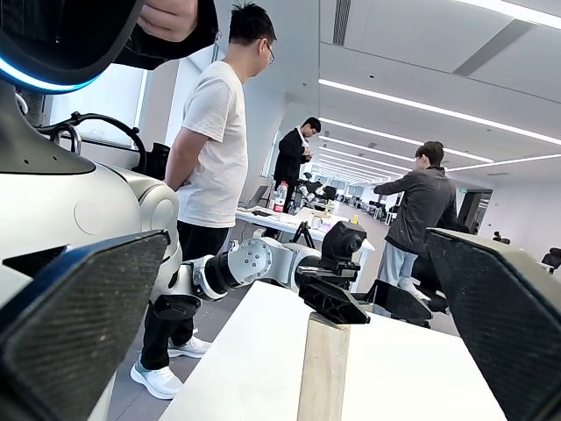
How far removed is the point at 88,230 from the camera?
17.7cm

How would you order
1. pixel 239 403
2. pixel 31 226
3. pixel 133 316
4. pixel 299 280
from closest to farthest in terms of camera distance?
pixel 133 316 < pixel 31 226 < pixel 299 280 < pixel 239 403

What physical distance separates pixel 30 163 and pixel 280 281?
0.275 meters

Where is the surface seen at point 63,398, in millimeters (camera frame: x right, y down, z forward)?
(-35, 27, 40)

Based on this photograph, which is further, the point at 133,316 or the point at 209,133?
the point at 209,133

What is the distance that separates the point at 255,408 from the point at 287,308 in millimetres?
344

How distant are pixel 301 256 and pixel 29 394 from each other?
324mm

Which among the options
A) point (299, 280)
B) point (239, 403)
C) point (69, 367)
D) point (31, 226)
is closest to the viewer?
point (69, 367)

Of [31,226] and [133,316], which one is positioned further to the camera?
[31,226]

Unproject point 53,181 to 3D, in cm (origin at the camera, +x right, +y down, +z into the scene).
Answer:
(-14.8, -2.6, 16.6)

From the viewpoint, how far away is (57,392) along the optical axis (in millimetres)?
39

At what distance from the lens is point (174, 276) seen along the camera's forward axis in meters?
0.385

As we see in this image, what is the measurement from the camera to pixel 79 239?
0.169 metres

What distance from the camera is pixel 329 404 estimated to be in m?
0.260

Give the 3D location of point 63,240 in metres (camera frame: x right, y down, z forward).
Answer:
(-0.136, 0.011, 0.160)

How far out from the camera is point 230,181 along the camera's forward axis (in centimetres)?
107.6

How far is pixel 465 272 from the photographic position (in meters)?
0.072

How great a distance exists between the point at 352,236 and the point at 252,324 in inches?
16.33

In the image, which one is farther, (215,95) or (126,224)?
(215,95)

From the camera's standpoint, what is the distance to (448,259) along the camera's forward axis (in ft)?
0.264

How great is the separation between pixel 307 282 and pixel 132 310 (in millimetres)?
226

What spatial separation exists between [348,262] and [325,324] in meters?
0.086

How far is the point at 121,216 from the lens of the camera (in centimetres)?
20.7
